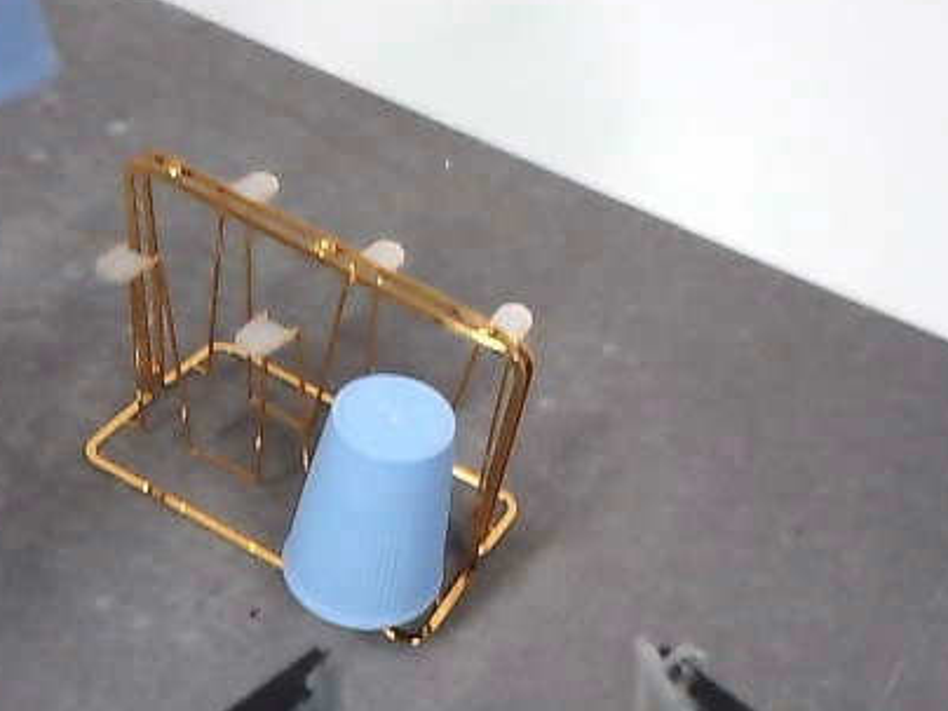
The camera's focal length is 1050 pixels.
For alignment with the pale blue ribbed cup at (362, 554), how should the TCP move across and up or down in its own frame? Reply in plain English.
The sideways and vertical offset from the gripper's axis to the pale blue ribbed cup at (362, 554) is 6.7 cm left and 14.1 cm down.
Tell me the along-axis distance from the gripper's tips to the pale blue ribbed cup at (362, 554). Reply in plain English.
Along where the gripper points, the separation between its tips and the pale blue ribbed cup at (362, 554) is 32.6 cm.
